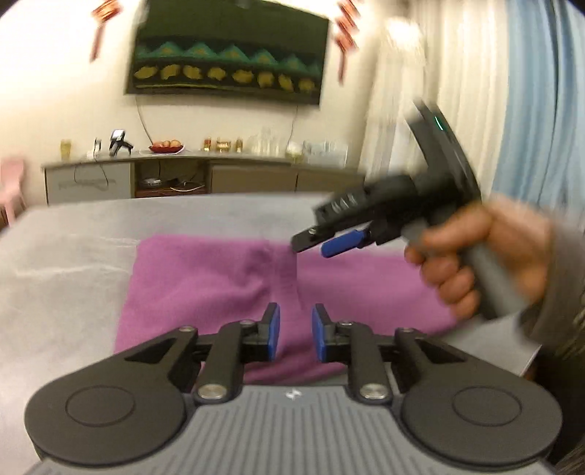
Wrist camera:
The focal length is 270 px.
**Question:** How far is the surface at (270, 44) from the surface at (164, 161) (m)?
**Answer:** 1.07 m

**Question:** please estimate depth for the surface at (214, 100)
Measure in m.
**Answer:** 1.62 m

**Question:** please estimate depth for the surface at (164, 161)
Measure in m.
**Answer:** 1.57 m

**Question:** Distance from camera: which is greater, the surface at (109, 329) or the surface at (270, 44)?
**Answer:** The surface at (270, 44)

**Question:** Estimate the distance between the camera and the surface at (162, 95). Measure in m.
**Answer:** 1.46 m

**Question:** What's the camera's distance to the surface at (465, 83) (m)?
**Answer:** 1.48 m

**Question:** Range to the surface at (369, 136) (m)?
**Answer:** 2.08 m

